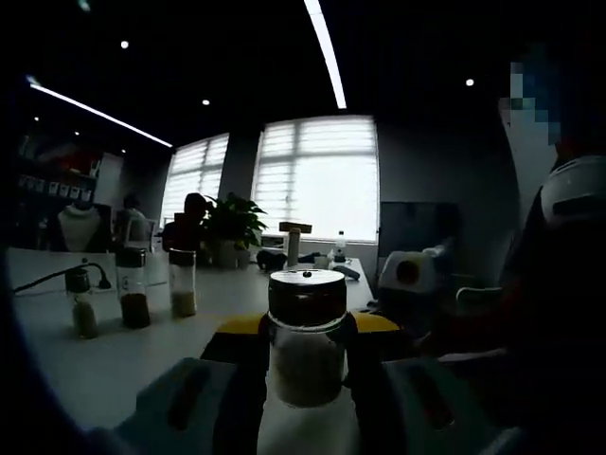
Input: Distance of the point at (370,235) from the lens?
Output: 2.27 metres
Input: What's the distance from my viewpoint to the point at (313,200)?
Output: 2.51 metres
Input: Determine whether the point at (189,279) is positioned farther from the camera than the point at (316,282).
Output: Yes
Input: Estimate how far from the lens the point at (259,186) is.
Output: 2.74 metres
Input: Not the pixel distance, the real one: how far is the point at (360,200) from the point at (316,282)?
Output: 2.35 metres
